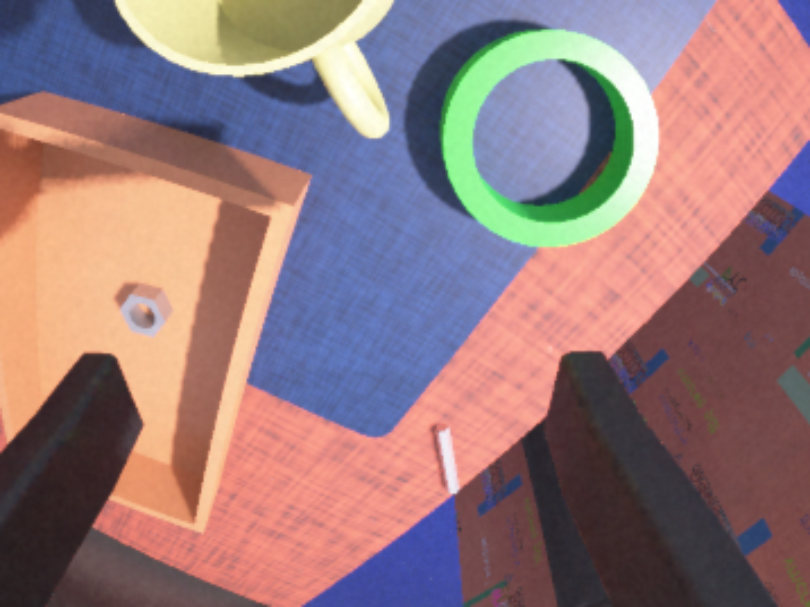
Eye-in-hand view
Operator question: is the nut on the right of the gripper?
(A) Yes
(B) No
B

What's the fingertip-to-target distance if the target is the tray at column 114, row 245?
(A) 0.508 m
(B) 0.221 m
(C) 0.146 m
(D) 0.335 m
B

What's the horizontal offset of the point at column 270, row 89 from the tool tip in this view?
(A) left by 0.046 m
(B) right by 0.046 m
A

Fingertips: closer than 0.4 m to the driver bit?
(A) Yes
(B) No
A

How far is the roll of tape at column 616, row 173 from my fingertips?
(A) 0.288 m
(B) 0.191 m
B

